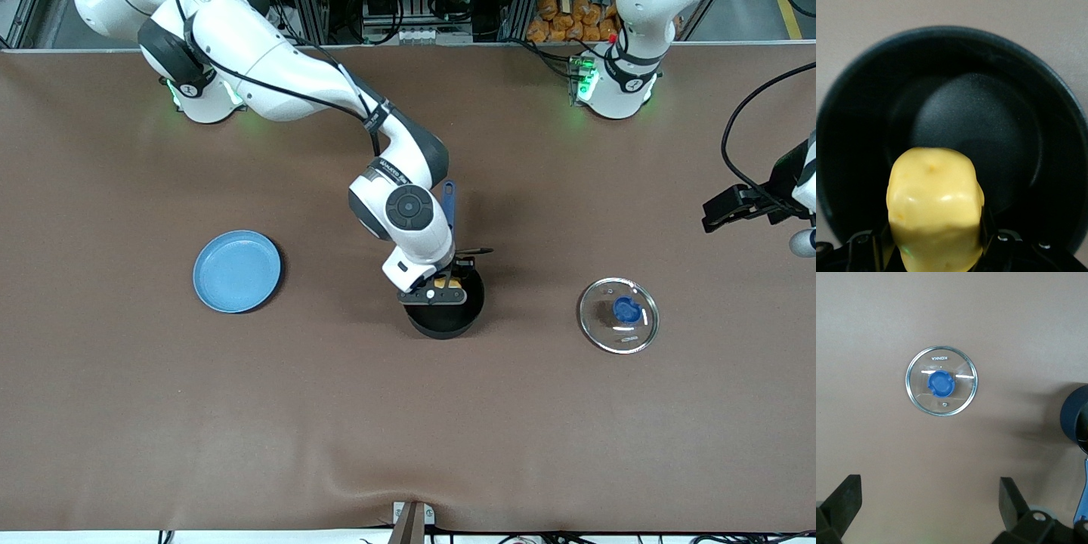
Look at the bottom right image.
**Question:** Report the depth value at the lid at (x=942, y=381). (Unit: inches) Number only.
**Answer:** 20.6

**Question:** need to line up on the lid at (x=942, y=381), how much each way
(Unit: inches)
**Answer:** 0.1 to the right and 2.9 up

